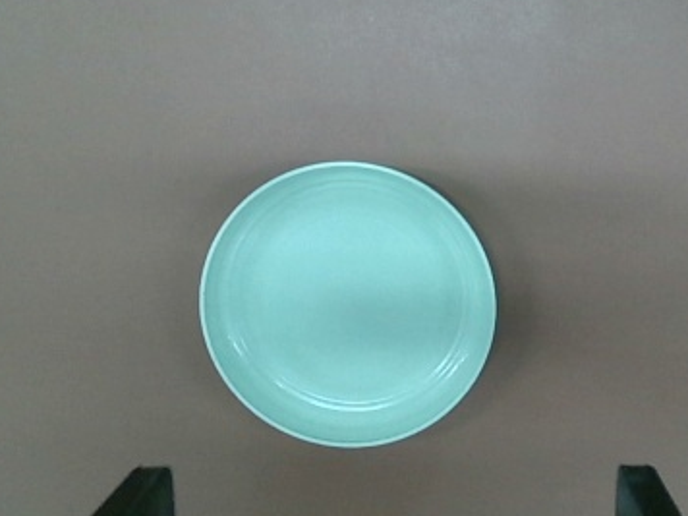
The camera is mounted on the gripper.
I'm trying to tell which is farther from the camera, the spot at pixel (685, 480) or the spot at pixel (642, 515).
(1) the spot at pixel (642, 515)
(2) the spot at pixel (685, 480)
2

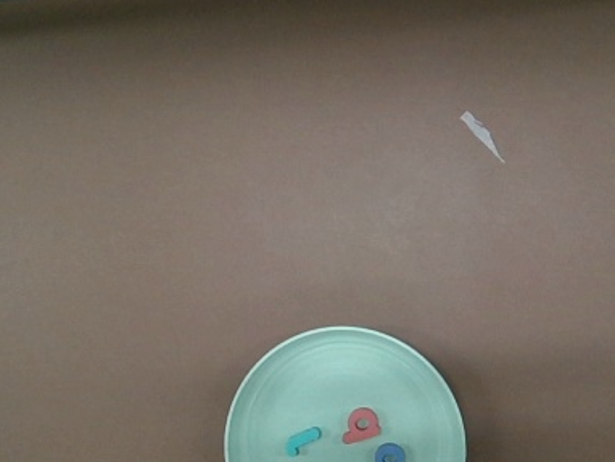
I'm trying to tell which is farther from the camera, the spot at pixel (63, 94) or the spot at pixel (598, 158).
(1) the spot at pixel (598, 158)
(2) the spot at pixel (63, 94)
2

